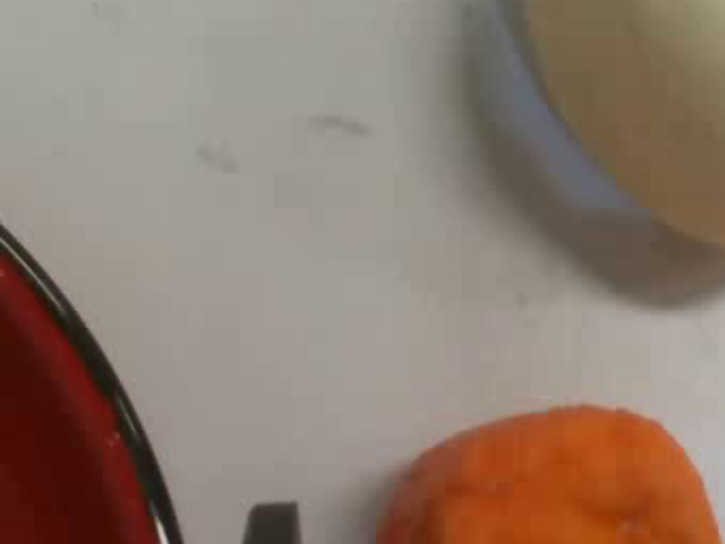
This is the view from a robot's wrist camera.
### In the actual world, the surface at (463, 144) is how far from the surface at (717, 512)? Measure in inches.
That's roughly 3.4 in.

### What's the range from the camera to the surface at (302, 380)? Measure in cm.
It's roughly 24.8 cm from the lens.

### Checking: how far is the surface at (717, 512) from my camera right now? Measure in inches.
Close to 9.6 in.

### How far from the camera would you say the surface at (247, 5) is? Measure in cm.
Somewhere near 26.5 cm.

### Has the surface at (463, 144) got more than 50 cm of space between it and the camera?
No.

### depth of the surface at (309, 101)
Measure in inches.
10.3 in.

